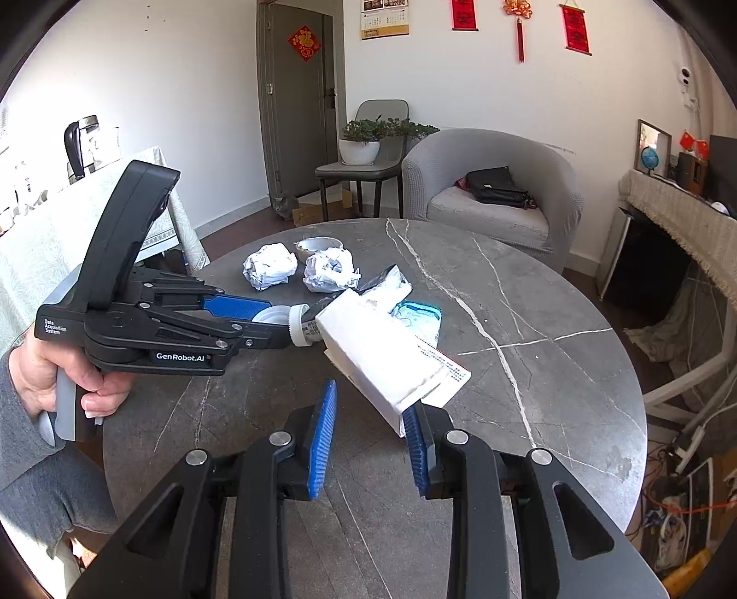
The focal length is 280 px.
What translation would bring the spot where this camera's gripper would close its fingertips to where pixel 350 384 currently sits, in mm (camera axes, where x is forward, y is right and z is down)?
(51, -12, 12)

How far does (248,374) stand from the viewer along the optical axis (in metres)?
0.187

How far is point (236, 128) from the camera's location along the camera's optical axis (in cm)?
172.2

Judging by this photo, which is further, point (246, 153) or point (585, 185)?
point (246, 153)

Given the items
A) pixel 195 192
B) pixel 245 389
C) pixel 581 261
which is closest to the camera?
pixel 245 389

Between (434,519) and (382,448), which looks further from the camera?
(382,448)

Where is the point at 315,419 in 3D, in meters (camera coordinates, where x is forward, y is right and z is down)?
(0.089, -0.018, 0.037)

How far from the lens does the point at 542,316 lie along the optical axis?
0.228 metres

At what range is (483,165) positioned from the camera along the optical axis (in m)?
1.208

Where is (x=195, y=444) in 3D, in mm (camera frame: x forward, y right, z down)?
(139, -108, 84)

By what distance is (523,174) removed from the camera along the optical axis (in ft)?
3.563

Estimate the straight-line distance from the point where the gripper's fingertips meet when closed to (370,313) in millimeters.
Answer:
40

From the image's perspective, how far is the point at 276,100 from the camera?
1.831 m

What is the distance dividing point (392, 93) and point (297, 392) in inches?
69.84

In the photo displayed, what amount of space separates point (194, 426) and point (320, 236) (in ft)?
0.957

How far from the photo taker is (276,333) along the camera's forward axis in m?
0.191

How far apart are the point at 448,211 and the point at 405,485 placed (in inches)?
39.96

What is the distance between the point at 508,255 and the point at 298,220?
5.750ft

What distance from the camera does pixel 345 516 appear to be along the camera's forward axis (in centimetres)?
11.2

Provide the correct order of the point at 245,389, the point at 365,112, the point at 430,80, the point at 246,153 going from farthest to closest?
the point at 246,153 > the point at 365,112 > the point at 430,80 > the point at 245,389

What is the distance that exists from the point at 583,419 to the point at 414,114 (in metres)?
1.707

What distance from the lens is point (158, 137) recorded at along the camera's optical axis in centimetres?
123.7

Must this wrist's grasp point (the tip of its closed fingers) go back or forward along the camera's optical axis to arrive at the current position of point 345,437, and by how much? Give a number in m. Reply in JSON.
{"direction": "forward", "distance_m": 0.020}

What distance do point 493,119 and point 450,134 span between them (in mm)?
310

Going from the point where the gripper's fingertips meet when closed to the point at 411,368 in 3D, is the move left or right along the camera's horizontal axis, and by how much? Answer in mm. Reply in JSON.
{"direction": "right", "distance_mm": 18}

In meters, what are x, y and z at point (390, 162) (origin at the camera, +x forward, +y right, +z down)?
(1.388, 0.122, -0.805)

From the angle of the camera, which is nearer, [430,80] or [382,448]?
[382,448]
